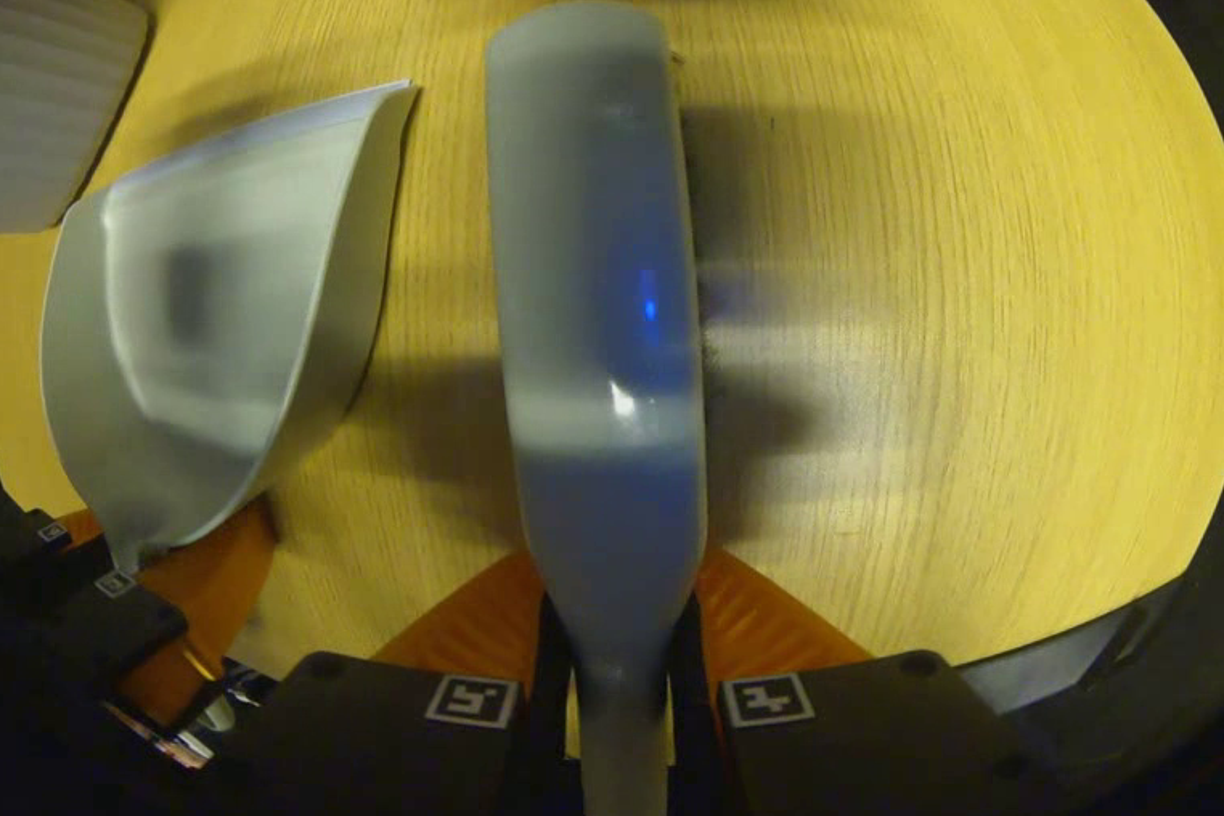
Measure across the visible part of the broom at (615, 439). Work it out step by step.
Real size ≈ 3.2 cm
Opposite edges: (513, 447), (706, 432)
Apparent size = √((706 − 513)² + (447 − 432)²) = 194 px
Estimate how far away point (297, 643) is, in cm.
18.0
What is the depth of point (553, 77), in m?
0.072
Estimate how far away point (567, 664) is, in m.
0.091
